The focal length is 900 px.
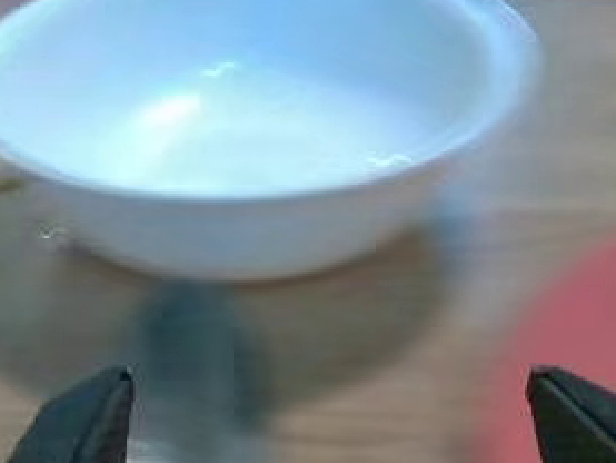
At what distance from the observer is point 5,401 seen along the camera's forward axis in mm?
218

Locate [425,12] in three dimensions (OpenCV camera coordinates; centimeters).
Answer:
(3.7, -6.9, 29.1)

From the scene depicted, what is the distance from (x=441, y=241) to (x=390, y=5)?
8.3 centimetres

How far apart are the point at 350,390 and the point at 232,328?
0.122 ft

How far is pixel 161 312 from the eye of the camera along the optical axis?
0.795 ft

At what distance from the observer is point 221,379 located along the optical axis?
8.76 inches

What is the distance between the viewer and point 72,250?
265 mm

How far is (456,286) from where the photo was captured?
0.255 meters

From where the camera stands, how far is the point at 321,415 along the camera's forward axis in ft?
0.702

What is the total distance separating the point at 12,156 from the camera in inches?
8.50

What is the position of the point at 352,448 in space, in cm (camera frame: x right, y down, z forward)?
(1.0, 5.0, 20.5)

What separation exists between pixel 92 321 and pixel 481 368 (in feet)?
0.336

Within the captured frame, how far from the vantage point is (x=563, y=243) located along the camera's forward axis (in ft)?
0.883

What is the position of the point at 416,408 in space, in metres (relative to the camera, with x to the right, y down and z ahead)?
(0.026, 0.042, 0.216)

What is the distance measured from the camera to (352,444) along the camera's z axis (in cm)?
20.7

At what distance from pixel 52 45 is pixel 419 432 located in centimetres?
16.7
